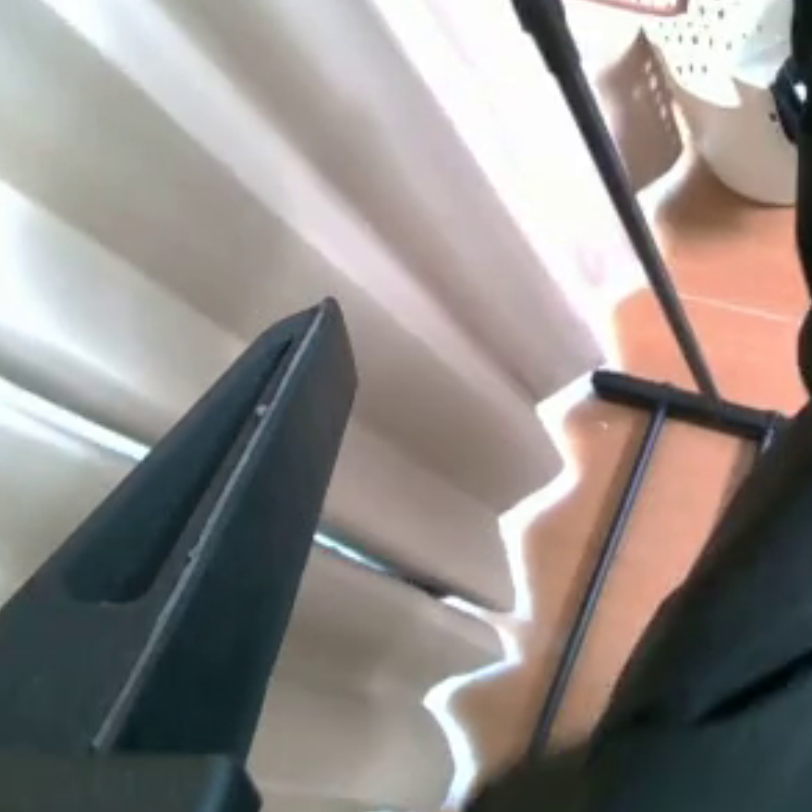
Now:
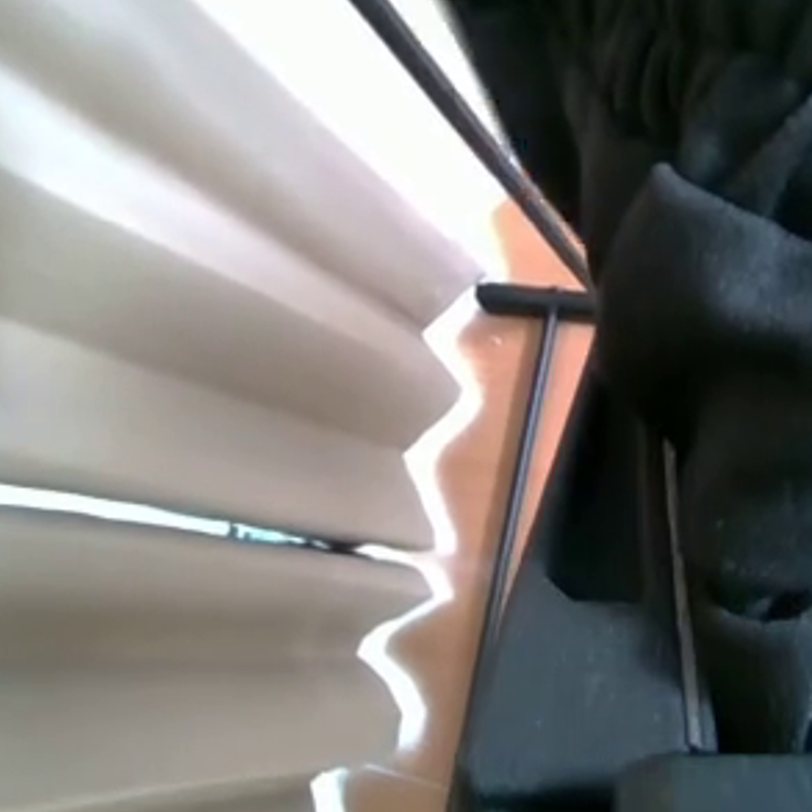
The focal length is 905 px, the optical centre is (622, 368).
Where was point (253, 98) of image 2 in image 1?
[452, 173]
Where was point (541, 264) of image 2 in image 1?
[660, 359]
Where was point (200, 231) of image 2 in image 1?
[384, 279]
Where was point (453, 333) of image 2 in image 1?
[562, 412]
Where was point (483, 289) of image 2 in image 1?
[599, 375]
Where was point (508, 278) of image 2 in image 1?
[623, 368]
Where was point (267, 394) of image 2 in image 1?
[401, 435]
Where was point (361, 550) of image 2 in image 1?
[446, 600]
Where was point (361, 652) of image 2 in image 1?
[427, 700]
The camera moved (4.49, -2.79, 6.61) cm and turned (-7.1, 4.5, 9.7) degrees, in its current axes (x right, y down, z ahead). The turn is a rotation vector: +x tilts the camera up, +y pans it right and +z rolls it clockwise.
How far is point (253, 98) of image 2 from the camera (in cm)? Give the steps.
In image 1: (452, 173)
Lens distortion: small
With the camera's turn undone = (452, 173) rotated by (7.1, -4.5, -9.7) degrees = (328, 87)
Parallax in x = 328 - 253 = 75 px
Pixels from centre = 328 - 622 = -294 px
Depth = (focal length · move right - pixels from centre · move ahead) / parallax = (905 · 4.49 - (-294) · 6.61) / 75 = (4063.45 - (-1943.34)) / 75 = 6006.79 / 75 = 80.1 cm
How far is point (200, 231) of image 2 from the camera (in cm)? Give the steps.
In image 1: (384, 279)
Lens distortion: small
With the camera's turn undone = (384, 279) rotated by (7.1, -4.5, -9.7) degrees = (280, 210)
Parallax in x = 280 - 200 = 80 px
Pixels from centre = 280 - 622 = -342 px
Depth = (focal length · move right - pixels from centre · move ahead) / parallax = (905 · 4.49 - (-342) · 6.61) / 80 = (4063.45 - (-2260.62)) / 80 = 6324.07 / 80 = 79.1 cm
